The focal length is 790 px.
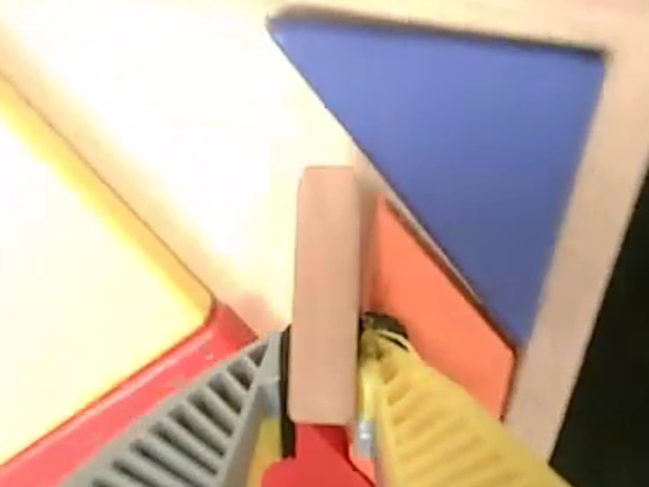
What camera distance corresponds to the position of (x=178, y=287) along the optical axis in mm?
126

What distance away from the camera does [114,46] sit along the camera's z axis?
0.112 m

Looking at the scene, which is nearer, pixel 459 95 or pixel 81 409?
pixel 459 95

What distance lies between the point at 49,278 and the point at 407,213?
0.058 meters

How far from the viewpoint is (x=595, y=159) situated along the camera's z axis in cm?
11.8

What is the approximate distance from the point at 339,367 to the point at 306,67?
0.139ft

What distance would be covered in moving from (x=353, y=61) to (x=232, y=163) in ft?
0.078

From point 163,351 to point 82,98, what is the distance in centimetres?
4.3

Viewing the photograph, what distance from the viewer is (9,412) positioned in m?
0.138

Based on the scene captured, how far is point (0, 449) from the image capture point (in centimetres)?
14.2

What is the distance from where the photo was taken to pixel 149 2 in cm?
10.9

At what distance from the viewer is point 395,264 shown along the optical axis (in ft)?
0.416

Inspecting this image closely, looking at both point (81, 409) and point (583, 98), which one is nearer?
point (583, 98)

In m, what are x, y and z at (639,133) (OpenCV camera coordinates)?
(0.046, -0.016, 0.116)

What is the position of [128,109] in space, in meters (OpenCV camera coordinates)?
(-0.029, -0.020, 0.116)

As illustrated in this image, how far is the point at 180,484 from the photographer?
0.093 meters

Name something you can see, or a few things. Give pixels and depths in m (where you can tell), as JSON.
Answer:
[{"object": "square wooden tray", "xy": [632, 178], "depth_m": 0.119}, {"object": "red triangle", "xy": [124, 414]}, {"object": "yellow triangle", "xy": [6, 283], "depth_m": 0.127}, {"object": "blue triangle", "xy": [475, 126], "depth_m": 0.115}]
